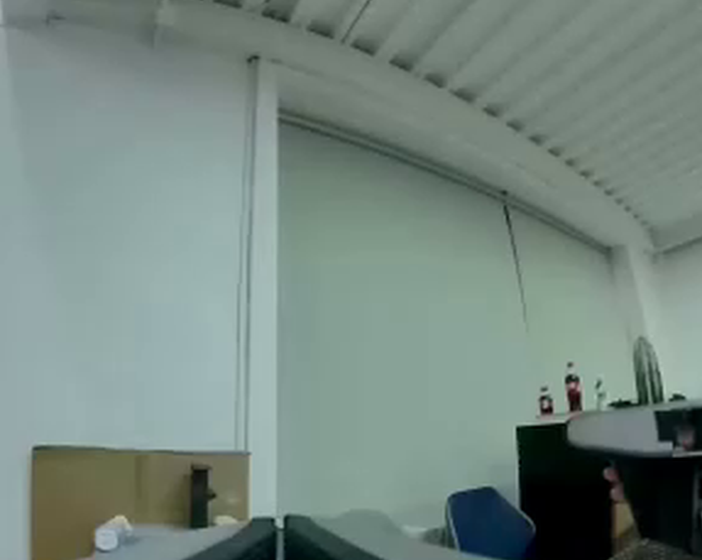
Which is farther from the spot the photo was taken from, the spot at pixel (179, 33) or the spot at pixel (84, 529)? Reply in plain English.
The spot at pixel (179, 33) is farther.
Which is farther from the spot the photo was taken from, the spot at pixel (363, 504) or the spot at pixel (140, 194)? Reply in plain English.
The spot at pixel (363, 504) is farther.
Which is farther from the spot the photo was taken from, the spot at pixel (524, 135) or the spot at pixel (204, 441)? Reply in plain English.
The spot at pixel (524, 135) is farther.
Please report the distance between the lens and the spot at pixel (62, 209). No need to be exact. Reply in plain English.
The depth is 963 millimetres.
What distance separates the spot at pixel (524, 135) from the spot at pixel (363, 504)? No need to be exact. Reply in plain English.
Around 2593 millimetres, point to point.
